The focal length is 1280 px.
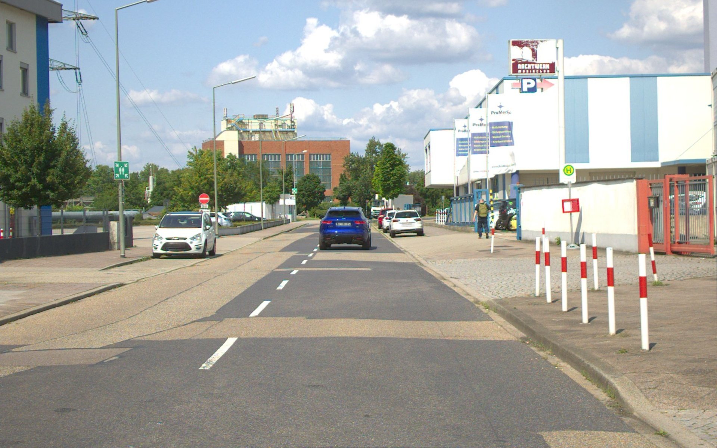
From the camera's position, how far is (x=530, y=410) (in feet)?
33.6

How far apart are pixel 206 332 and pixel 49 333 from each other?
7.43 ft

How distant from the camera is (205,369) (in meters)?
13.0

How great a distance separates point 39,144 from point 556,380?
132 ft

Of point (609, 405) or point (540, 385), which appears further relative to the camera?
point (540, 385)

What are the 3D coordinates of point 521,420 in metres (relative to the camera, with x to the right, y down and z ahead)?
(1.25, 1.52, 9.73)

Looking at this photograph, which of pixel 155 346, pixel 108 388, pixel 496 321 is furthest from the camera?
pixel 496 321

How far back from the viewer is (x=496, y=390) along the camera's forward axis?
11524 mm

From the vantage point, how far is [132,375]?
12492 millimetres

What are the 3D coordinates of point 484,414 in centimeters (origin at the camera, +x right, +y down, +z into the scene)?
(101, 152, 1006)

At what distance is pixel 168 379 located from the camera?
12.3m

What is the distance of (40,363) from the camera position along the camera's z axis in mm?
13997

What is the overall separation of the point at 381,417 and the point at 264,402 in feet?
4.18

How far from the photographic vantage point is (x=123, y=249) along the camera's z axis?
49017mm

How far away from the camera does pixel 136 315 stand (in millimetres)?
20668

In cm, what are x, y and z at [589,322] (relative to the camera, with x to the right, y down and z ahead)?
(302, 133, 1658)

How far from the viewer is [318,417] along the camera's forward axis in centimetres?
1004

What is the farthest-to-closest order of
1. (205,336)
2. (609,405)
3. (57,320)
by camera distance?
(57,320)
(205,336)
(609,405)

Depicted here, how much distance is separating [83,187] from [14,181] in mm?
2612

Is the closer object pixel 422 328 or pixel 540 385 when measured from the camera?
pixel 540 385

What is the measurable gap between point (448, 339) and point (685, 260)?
63.0 feet

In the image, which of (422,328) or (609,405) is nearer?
(609,405)

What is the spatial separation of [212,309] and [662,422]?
12.2 metres
